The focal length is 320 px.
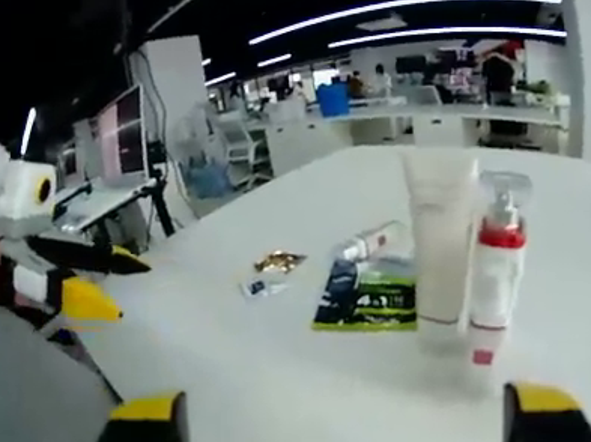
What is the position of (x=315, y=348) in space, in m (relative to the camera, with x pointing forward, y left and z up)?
(0.302, -0.018, -0.129)

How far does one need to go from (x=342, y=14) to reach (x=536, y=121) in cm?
385.5

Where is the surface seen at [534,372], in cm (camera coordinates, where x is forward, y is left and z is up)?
(19.3, -20.7, -13.1)

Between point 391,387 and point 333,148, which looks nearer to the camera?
point 391,387

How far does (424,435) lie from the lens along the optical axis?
18.1 centimetres

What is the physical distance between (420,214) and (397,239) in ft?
0.842

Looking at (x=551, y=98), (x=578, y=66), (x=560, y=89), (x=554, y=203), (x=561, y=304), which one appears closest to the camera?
(x=561, y=304)

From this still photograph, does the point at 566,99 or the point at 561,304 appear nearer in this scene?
the point at 561,304

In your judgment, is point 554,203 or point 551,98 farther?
point 551,98

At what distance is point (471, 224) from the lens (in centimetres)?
21.1

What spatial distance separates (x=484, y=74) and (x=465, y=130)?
6.439ft

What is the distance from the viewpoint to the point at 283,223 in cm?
64.1

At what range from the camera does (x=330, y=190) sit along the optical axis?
2.569 feet

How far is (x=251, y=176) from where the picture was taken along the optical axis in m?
3.763

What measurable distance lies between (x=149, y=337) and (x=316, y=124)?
2730mm

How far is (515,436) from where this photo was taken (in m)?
0.050

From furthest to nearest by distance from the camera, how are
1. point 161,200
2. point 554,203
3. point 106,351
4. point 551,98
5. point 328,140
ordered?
point 551,98, point 328,140, point 161,200, point 554,203, point 106,351

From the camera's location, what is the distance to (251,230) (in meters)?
0.637

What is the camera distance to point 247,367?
0.296m

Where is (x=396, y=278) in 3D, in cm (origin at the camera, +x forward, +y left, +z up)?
(37.5, -12.6, -7.2)

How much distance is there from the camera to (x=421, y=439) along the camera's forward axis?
0.586 ft

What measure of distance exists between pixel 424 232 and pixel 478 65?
16.828 feet

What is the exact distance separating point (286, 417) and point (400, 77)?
5916 millimetres
